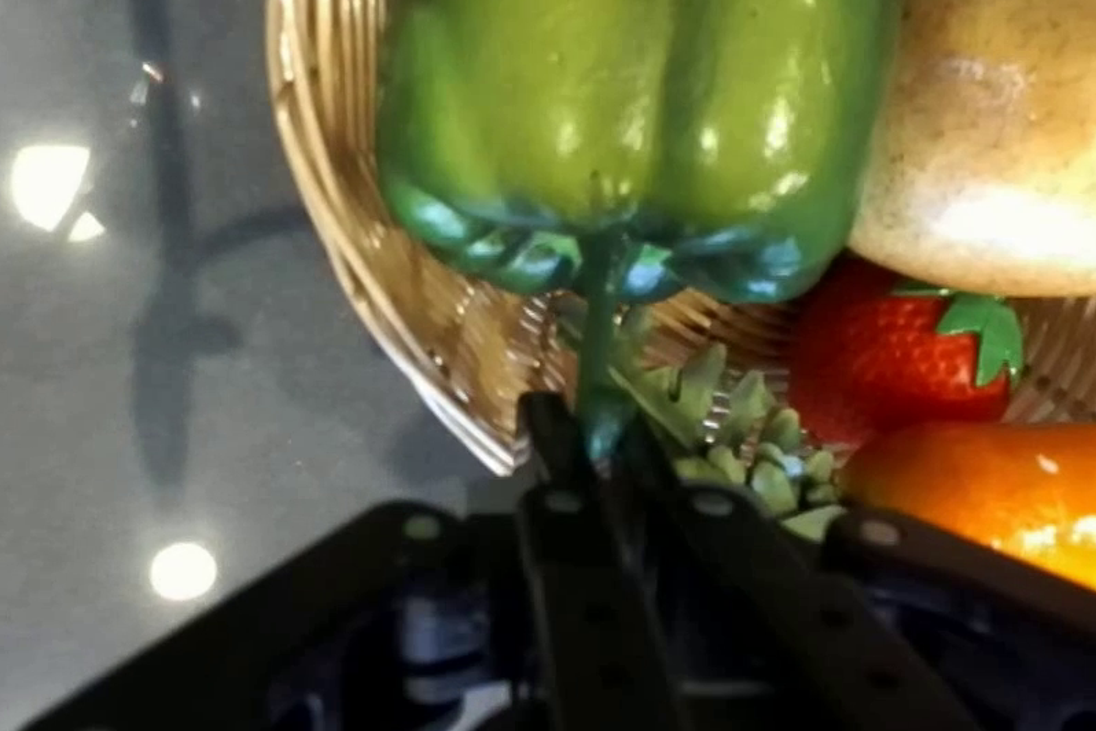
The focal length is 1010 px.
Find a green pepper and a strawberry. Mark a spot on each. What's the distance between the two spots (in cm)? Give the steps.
Green pepper: pixel (643, 40), depth: about 13.6 cm
Strawberry: pixel (905, 356), depth: about 21.2 cm
Gap across the image: about 8.5 cm
Depth gap = 21.2 - 13.6 = 7.6 cm
Distance = sqrt(gap across the image^2 + depth gap^2) = sqrt(8.5^2 + 7.6^2) = 11.4 cm
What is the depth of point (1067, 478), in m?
0.188
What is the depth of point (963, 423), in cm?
20.5
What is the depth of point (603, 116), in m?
0.138
